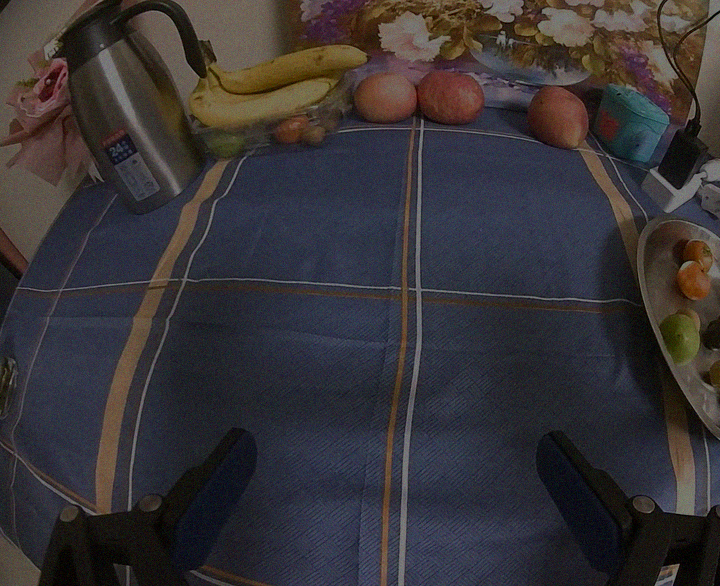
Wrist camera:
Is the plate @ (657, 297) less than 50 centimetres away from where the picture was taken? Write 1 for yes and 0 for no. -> 1
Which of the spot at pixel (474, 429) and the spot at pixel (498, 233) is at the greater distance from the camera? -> The spot at pixel (498, 233), by depth.
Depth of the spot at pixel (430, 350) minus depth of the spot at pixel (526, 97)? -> Looks like -15.5 centimetres.
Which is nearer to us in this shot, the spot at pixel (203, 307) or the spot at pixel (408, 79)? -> Pretty sure it's the spot at pixel (203, 307).
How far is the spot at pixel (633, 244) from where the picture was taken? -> The camera is 23.6 centimetres from the spot at pixel (633, 244).
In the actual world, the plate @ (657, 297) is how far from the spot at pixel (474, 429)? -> Looks like 20.7 centimetres.
